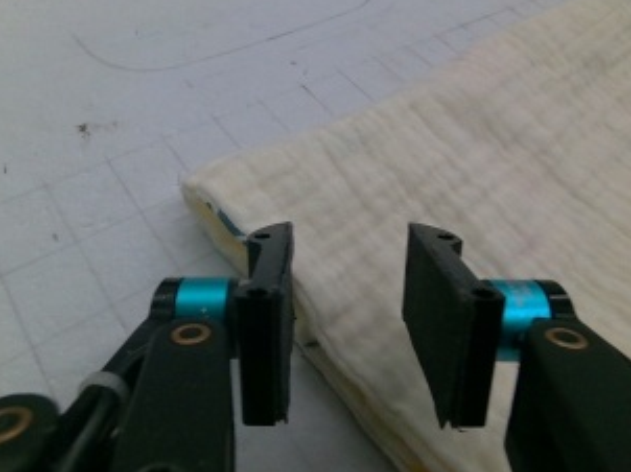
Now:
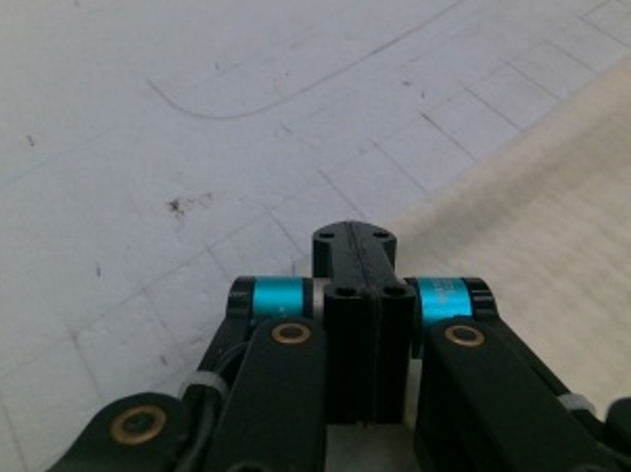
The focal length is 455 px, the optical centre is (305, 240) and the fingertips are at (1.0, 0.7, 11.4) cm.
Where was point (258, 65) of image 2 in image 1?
[172, 36]
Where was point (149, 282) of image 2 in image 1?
[51, 181]
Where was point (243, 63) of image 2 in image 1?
[159, 33]
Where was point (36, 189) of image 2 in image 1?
out of view
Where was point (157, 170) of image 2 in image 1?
[71, 101]
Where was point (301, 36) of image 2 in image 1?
[212, 20]
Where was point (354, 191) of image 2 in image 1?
[237, 131]
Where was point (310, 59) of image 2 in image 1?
[217, 37]
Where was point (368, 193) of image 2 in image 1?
[249, 134]
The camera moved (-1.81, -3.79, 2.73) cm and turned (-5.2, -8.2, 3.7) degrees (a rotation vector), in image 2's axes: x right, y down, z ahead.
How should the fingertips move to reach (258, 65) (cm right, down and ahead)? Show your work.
Match in image 1: (172, 36)
Lens distortion: small
Without the rotation = (172, 36) rotated by (5.2, 8.2, -3.7) degrees = (222, -1)
Shift in y = -1 − 65 = -66 px
Pixels from centre = -1 − 240 = -241 px
Depth = (focal length × move down − pixels from centre × move ahead) / shift = (455 × (-3.79) − (-241) × 2.73) / (-66) = (-1724.45 − (-657.93)) / (-66) = -1066.52 / (-66) = 16.2 cm
Right of the camera = (x − centre x) × depth / focal length = (258 − 305) × 16.2 / 455 = -1.7 cm
Down from the camera = (y − centre y) × depth / focal length = (65 − 240) × 16.2 / 455 = -6.2 cm
From the fingertips = (right, down, depth) − fingertips = (-1.7, -6.2, 16.2) − (1.0, 0.7, 11.4) = (-2.7, -6.9, 4.8) cm
Between the fingers? no
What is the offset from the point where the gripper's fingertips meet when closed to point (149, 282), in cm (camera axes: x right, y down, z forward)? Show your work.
Match in image 1: (51, 181)
Lens distortion: small
Without the rotation = (51, 181) rotated by (5.2, 8.2, -3.7) degrees = (123, 157)
Shift in y = 157 − 282 = -125 px
Pixels from centre = 157 − 240 = -83 px
Depth = (focal length × move down − pixels from centre × move ahead) / shift = (455 × (-3.79) − (-83) × 2.73) / (-125) = (-1724.45 − (-226.59)) / (-125) = -1497.86 / (-125) = 12.0 cm
Right of the camera = (x − centre x) × depth / focal length = (149 − 305) × 12.0 / 455 = -4.1 cm
Down from the camera = (y − centre y) × depth / focal length = (282 − 240) × 12.0 / 455 = 1.1 cm
From the fingertips = (right, down, depth) − fingertips = (-4.1, 1.1, 12.0) − (1.0, 0.7, 11.4) = (-5.1, 0.4, 0.6) cm
Between the fingers? no
